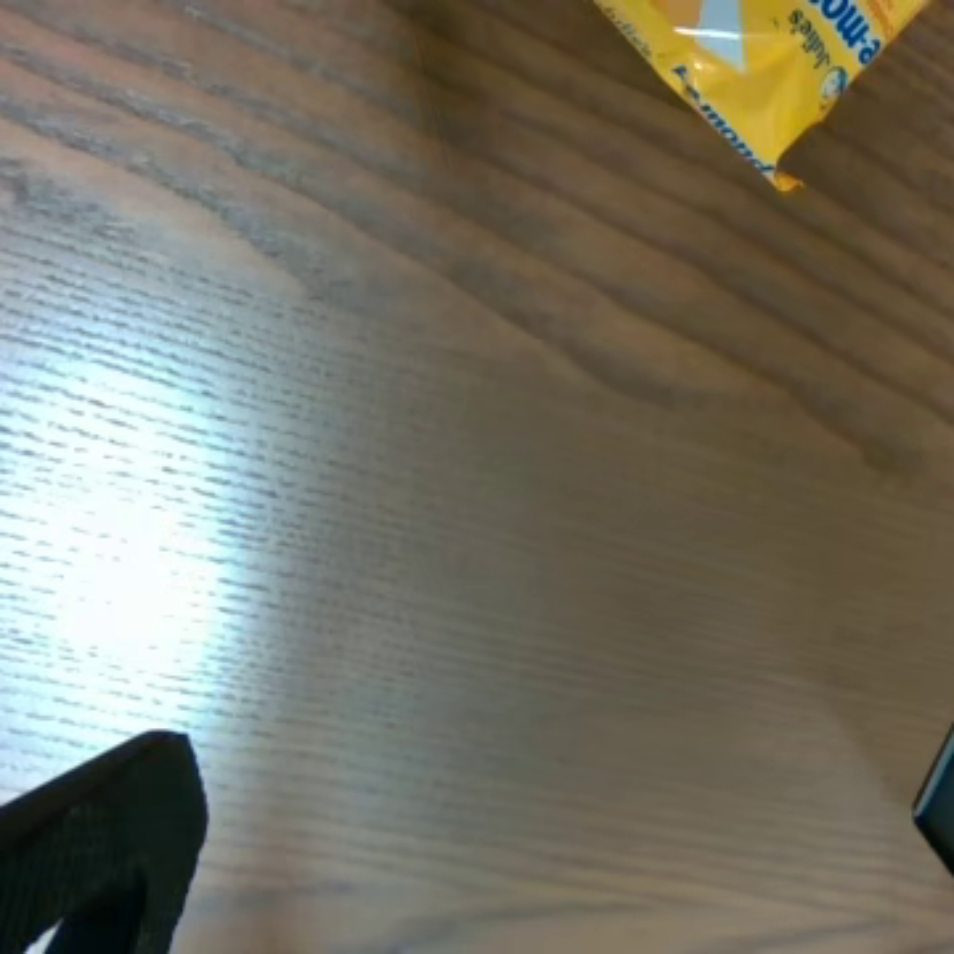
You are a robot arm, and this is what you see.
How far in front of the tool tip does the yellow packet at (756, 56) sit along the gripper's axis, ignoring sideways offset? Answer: approx. 0.125 m
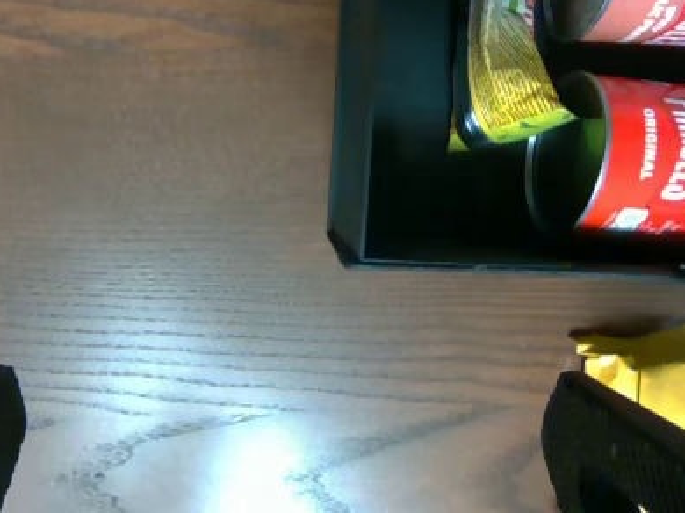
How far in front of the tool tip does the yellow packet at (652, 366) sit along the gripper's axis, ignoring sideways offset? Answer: approx. 0.126 m
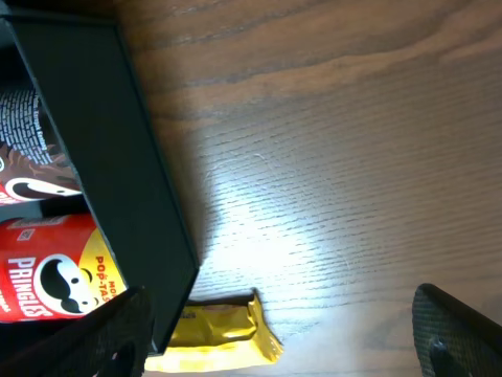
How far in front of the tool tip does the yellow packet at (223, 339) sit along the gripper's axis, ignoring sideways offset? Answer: approx. 0.114 m
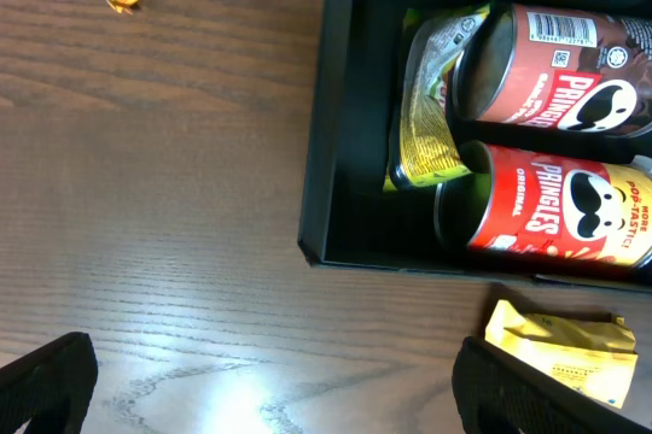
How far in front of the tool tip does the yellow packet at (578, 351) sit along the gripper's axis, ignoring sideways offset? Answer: approx. 0.120 m
